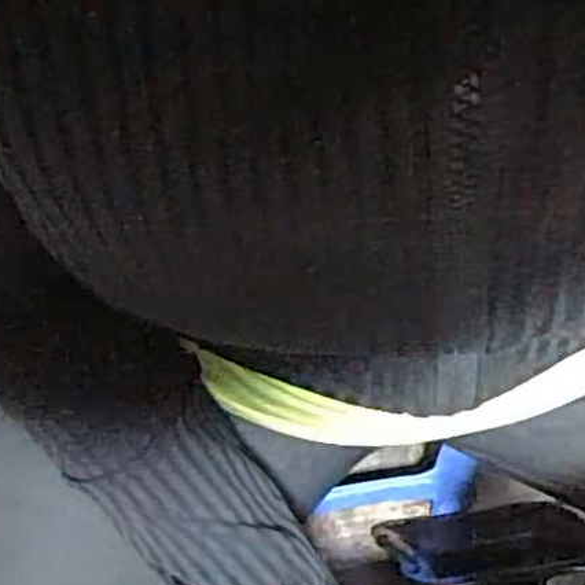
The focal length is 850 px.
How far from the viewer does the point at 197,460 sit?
38.6 cm

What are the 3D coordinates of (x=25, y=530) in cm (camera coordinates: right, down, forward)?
(-13.0, 11.5, 39.2)

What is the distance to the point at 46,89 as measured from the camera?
0.28 meters

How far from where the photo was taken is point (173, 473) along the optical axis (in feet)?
1.24

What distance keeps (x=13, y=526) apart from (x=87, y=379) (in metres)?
0.09

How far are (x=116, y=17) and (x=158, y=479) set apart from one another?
0.20m

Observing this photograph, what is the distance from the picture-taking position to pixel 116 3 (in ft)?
0.89

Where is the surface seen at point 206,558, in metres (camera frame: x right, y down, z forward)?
(-0.040, 0.123, 0.378)

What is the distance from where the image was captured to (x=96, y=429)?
378 mm

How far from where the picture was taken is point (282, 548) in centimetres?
38.5

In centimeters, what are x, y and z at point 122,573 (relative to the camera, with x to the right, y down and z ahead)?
(-8.1, 13.4, 38.6)

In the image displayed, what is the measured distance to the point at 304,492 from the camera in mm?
488

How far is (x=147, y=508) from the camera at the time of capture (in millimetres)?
377

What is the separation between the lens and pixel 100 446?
37.7cm
